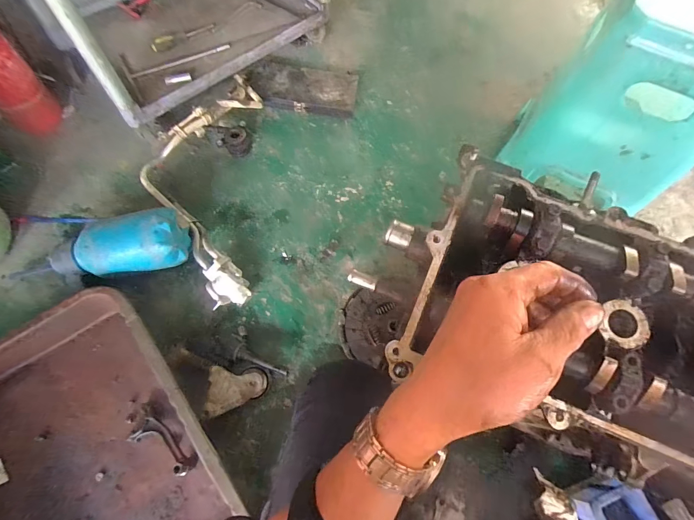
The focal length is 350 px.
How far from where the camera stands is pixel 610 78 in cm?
67.3

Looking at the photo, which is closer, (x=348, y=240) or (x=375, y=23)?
(x=348, y=240)

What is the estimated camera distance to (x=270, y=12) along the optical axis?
1011mm

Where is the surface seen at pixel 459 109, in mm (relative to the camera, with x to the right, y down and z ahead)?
(359, -483, 1122)

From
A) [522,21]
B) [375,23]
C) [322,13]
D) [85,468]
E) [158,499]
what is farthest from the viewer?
[522,21]

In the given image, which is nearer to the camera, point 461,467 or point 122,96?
point 461,467

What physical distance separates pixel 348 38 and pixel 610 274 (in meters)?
1.212

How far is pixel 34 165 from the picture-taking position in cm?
88.1

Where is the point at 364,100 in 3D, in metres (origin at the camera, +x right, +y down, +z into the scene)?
(0.054, -0.495, 1.088)

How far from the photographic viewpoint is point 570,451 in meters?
0.570

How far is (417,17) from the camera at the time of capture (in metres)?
1.288

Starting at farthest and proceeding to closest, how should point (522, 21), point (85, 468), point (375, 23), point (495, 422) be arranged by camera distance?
point (522, 21), point (375, 23), point (85, 468), point (495, 422)

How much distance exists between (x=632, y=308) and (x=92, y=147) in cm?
118.5

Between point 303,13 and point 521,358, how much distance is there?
45.65 inches

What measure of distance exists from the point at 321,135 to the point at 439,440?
963mm

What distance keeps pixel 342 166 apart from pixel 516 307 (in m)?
0.852

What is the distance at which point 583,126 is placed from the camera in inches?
29.52

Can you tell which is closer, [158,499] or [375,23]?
[158,499]

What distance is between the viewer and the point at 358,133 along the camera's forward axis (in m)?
1.034

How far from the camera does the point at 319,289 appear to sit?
2.755ft

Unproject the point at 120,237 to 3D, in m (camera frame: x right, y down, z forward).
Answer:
(-0.466, -0.046, 0.723)

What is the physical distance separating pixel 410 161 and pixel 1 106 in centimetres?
103.7

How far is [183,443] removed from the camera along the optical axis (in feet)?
2.208
